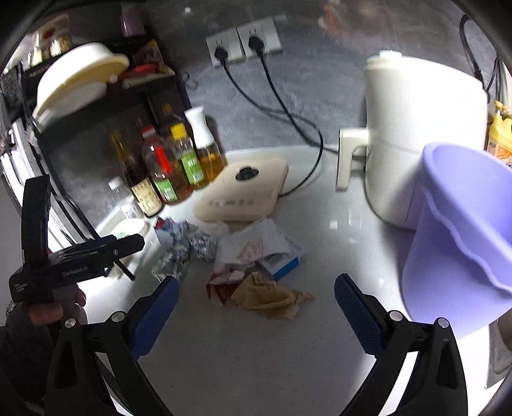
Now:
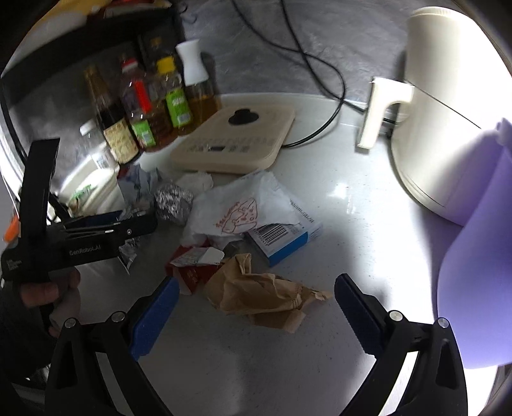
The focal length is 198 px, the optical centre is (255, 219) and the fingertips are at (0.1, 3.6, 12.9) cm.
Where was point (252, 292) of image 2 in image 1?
[263, 293]
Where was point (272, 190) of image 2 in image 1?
[272, 231]
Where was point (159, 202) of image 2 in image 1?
[193, 245]
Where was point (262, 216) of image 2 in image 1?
[266, 249]
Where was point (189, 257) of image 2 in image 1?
[221, 278]
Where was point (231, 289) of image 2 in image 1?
[250, 293]
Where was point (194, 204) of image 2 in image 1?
[218, 245]
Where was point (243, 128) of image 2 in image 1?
[247, 183]
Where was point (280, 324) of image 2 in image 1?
[282, 313]
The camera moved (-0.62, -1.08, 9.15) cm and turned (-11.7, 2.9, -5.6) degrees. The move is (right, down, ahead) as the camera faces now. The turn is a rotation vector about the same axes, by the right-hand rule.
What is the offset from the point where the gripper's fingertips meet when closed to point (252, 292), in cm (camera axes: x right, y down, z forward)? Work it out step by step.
Same point in image 1: (263, 293)
Lens distortion: small
Corrected for the turn = (263, 293) rotated by (11.7, -2.9, 5.6) degrees = (248, 250)
Disparity in y = 250 - 292 = -42 px
Pixels from centre = 250 - 219 = 31 px
Depth = (focal length * move down - pixels from centre * move ahead) / disparity = (198 * (-1.08) - 31 * 9.15) / (-42) = (-213.84 - 283.65) / (-42) = -497.49 / (-42) = 11.8 cm
Right of the camera: about -0.2 cm
Down from the camera: about 4.6 cm
From the fingertips = (right, down, depth) - fingertips = (-0.2, 4.6, 11.8) - (0.1, 3.6, 12.9) = (-0.3, 1.0, -1.1) cm
If I closed now, would that point be between the fingertips? yes
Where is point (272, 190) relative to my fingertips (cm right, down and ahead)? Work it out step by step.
Same point in image 1: (272, 231)
Lens distortion: small
Corrected for the turn = (272, 231) rotated by (11.7, -2.9, 5.6) degrees = (263, 192)
Disparity in x = 263 - 272 = -9 px, too small to triangulate
Depth: about 18.8 cm
Right of the camera = (x - centre x) * depth / focal length = (272 - 255) * 18.8 / 198 = 1.6 cm
Down from the camera = (y - centre y) * depth / focal length = (190 - 219) * 18.8 / 198 = -2.8 cm
From the fingertips = (right, down, depth) - fingertips = (1.6, -2.8, 18.8) - (0.1, 3.6, 12.9) = (1.5, -6.4, 5.9) cm
If I closed now, would that point be between the fingertips? no
